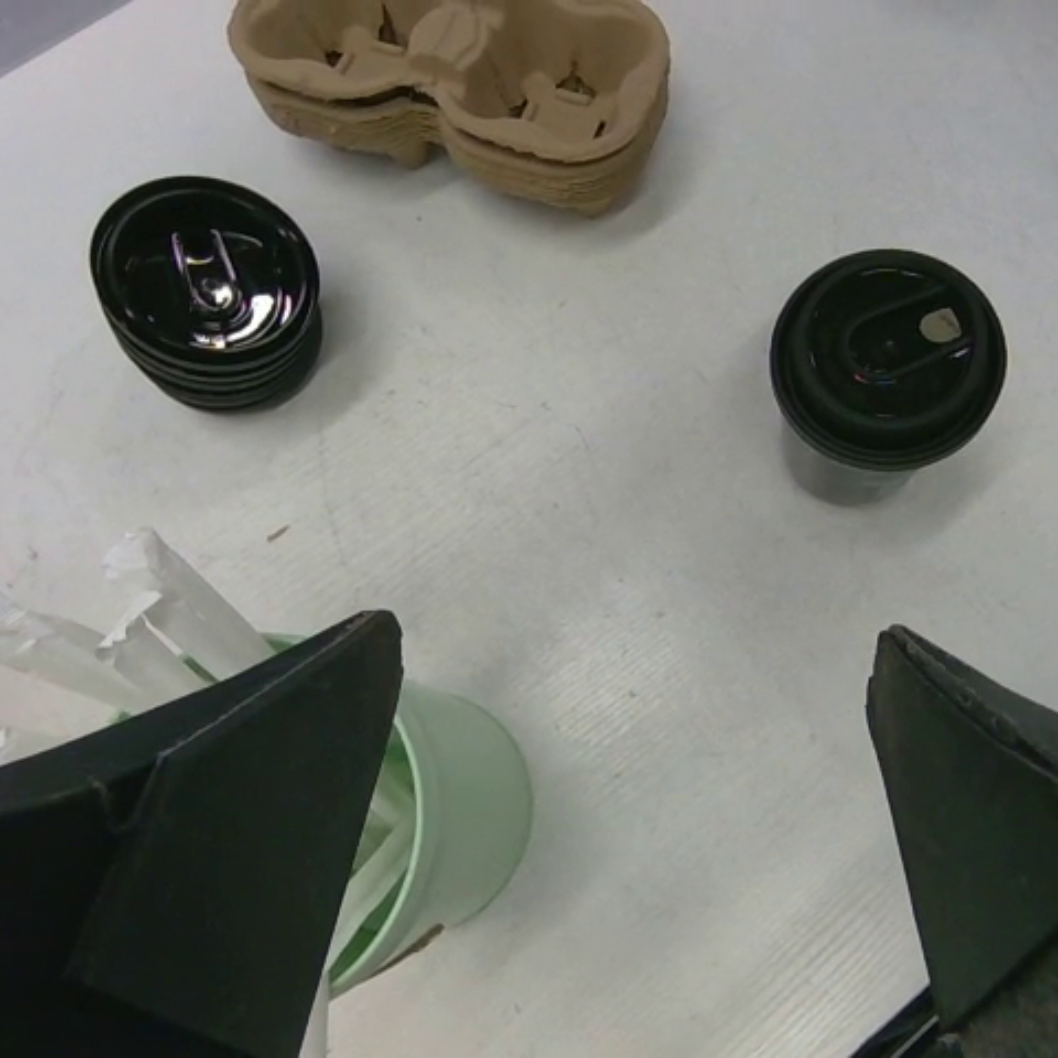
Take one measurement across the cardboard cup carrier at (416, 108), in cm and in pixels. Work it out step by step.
Physical size ~ 20.3 cm
Edges: (261, 108), (666, 108)
Apparent size = 666 - 261 = 405 px
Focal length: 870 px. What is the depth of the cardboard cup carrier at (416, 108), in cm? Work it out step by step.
Distance from the camera = focal length * physical size / apparent size = 870 * 20.3 / 405 = 43.6 cm
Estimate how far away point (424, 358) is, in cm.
45.1
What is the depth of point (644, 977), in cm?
36.5
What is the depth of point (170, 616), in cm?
21.6
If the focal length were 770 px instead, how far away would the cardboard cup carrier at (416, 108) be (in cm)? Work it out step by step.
Distance from the camera = focal length * physical size / apparent size = 770 * 20.3 / 405 = 38.6 cm
